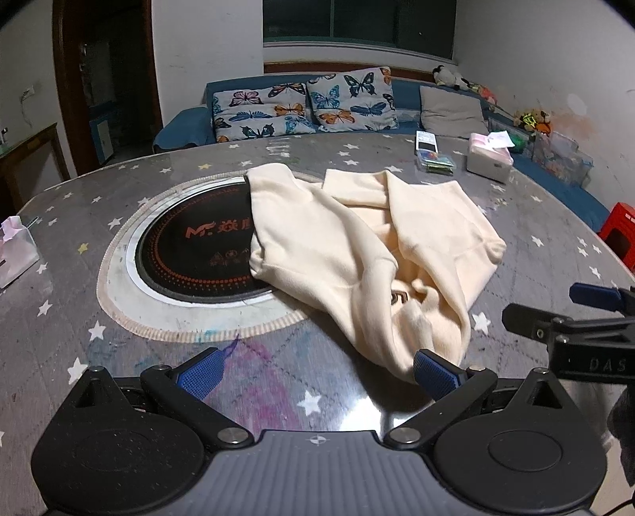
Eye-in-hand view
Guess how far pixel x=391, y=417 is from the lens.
16.9 centimetres
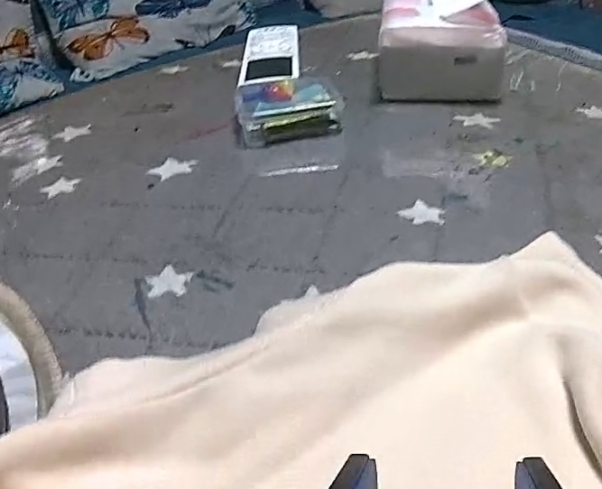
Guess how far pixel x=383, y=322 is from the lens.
21.6 centimetres
